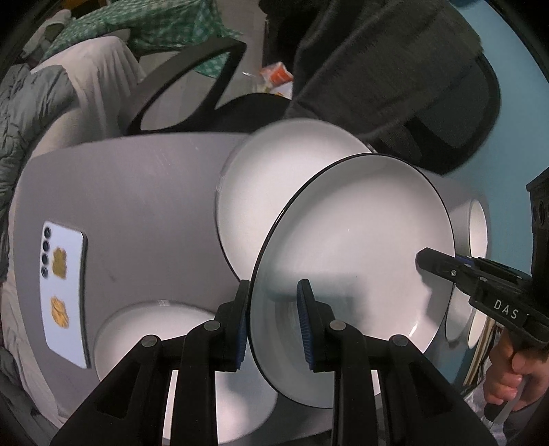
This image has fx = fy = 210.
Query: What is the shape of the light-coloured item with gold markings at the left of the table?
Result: It is a rectangle with rounded corners.
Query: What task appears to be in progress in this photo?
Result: Handling or stacking white plates
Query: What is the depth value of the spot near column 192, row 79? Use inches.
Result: 31.9
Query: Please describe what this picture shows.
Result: A black gripper holds a round white item above a grey table on which other white dishes and a phone-shaped item rest, with a dark chair nearby.
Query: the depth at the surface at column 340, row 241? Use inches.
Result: 5.3
